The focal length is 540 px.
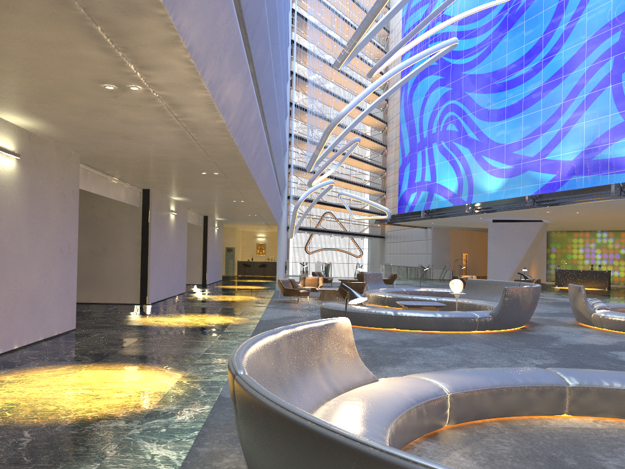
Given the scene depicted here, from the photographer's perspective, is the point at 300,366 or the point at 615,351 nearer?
the point at 300,366

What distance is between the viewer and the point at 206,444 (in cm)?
439

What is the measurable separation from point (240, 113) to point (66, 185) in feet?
12.7

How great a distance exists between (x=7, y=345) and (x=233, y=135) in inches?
185

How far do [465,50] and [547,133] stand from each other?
9.90 metres

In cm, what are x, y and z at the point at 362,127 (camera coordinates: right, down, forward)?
(524, -1300, 5625)

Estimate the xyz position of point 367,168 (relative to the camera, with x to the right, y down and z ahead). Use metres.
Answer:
(6.11, -9.40, 60.47)

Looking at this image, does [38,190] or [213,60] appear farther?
[38,190]

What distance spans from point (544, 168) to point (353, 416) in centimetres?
2693

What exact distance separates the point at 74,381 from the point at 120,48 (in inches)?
152

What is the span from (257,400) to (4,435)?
11.4 feet

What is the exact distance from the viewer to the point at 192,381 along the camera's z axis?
6.58 m

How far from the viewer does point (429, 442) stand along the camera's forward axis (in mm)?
4558

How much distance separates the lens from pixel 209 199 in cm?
1893

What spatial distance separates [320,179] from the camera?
3165 centimetres

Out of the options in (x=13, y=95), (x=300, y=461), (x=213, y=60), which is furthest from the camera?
(x=13, y=95)

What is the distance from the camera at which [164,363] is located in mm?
7638

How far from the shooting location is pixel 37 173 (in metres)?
8.94

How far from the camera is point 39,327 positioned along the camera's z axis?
915 cm

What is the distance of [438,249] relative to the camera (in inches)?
1851

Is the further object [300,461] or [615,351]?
[615,351]

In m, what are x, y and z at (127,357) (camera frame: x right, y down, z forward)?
(-2.72, 1.54, 7.97)

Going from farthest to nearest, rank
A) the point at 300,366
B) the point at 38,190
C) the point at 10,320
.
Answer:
the point at 38,190 → the point at 10,320 → the point at 300,366
